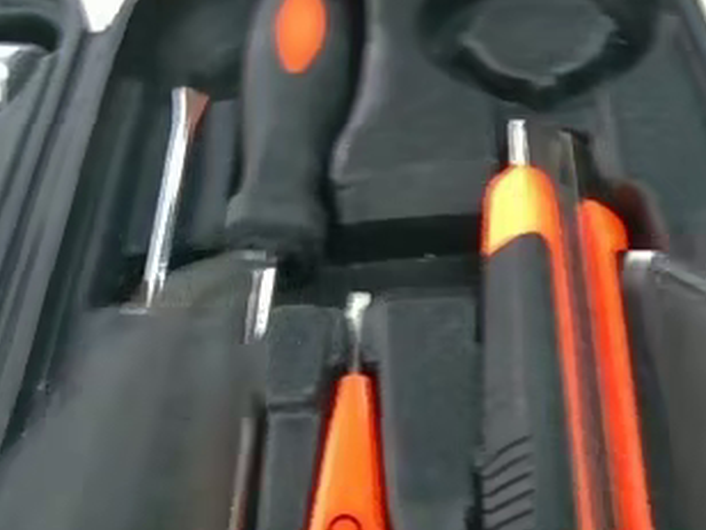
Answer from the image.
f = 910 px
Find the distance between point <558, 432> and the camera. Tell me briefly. Seen from the camera, point <558, 432> lies at a depth of 13.4 cm.
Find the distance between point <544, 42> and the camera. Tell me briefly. Seen from the camera, point <544, 42> lies at a depth of 21.1 cm.
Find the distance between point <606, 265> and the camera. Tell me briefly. Seen from the camera, point <606, 265> lies at a depth of 16.3 cm.
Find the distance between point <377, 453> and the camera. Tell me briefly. Seen from the camera, point <377, 453> lies at a depth of 15.4 cm.
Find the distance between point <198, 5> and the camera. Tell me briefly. Seen from the camera, point <198, 5> lies at a depth of 23.8 cm.
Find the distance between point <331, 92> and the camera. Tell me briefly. Seen from the camera, point <331, 92> lies at a depth of 20.3 cm.
